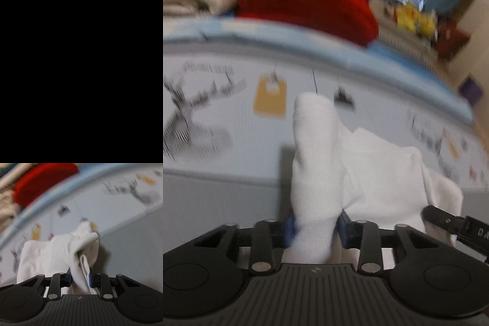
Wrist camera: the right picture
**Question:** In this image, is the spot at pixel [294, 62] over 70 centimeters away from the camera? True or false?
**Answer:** false

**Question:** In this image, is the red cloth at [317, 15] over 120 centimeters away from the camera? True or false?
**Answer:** false

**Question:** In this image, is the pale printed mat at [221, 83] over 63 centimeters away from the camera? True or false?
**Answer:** false

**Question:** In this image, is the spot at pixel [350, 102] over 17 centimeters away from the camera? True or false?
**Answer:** true

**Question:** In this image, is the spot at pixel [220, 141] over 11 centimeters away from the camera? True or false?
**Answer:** true

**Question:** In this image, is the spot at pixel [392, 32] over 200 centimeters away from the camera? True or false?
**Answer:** false

